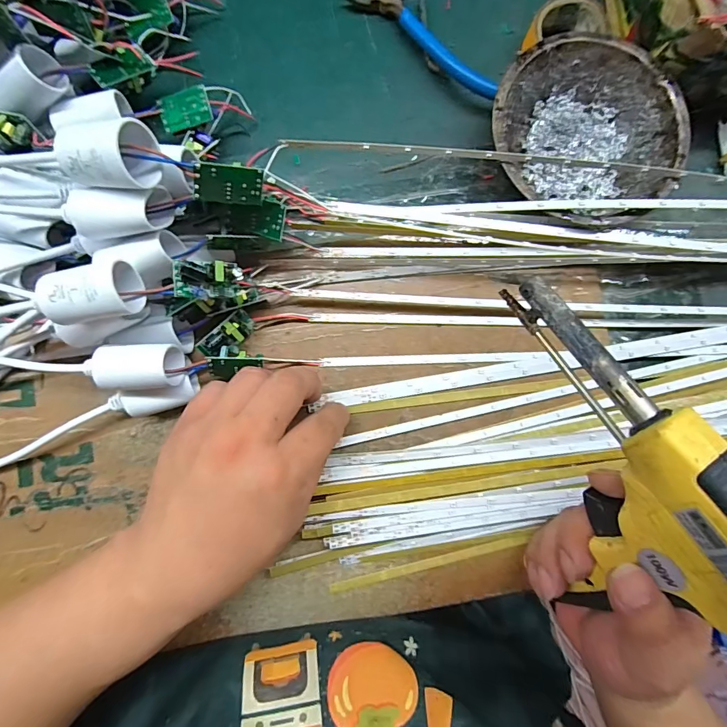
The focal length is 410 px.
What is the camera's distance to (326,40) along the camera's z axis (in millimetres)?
306

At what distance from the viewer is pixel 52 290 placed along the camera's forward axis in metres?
0.21

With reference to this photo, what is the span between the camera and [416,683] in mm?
235

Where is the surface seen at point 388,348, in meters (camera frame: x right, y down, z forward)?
(0.017, -0.010, 0.290)

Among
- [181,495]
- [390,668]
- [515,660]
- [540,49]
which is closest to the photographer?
[181,495]

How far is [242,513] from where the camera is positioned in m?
0.19

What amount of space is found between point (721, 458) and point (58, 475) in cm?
36.9

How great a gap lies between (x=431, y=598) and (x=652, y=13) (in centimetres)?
41.1

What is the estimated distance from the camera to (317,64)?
0.30 metres

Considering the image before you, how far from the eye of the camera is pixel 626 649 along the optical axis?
20.3 centimetres

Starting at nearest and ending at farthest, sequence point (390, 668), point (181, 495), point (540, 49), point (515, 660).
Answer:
point (181, 495) → point (390, 668) → point (540, 49) → point (515, 660)

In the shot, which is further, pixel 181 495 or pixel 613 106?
pixel 613 106

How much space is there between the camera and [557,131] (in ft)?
0.96

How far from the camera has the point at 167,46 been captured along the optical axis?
11.83 inches

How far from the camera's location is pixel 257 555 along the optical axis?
0.20m

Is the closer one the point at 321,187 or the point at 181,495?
the point at 181,495

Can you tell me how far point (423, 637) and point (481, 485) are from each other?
0.11 meters

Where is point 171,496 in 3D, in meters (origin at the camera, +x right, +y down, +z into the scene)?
(-0.094, 0.065, 0.203)

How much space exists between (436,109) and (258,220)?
0.551ft

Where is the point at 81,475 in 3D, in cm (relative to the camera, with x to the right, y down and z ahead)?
(-19.1, 7.6, 28.0)

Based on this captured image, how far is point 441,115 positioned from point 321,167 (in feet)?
0.33

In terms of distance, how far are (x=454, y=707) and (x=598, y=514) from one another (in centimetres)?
13.4

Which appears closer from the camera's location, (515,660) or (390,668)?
(390,668)
